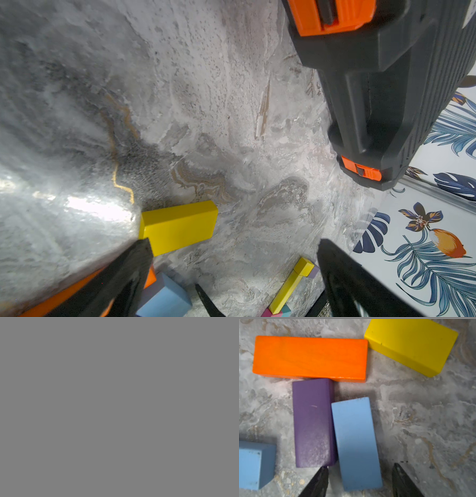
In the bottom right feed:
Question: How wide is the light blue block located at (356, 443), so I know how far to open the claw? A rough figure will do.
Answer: About 3cm.

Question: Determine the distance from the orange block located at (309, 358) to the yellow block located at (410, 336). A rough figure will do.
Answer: About 8cm.

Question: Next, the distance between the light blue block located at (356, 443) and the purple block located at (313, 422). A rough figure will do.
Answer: About 3cm.

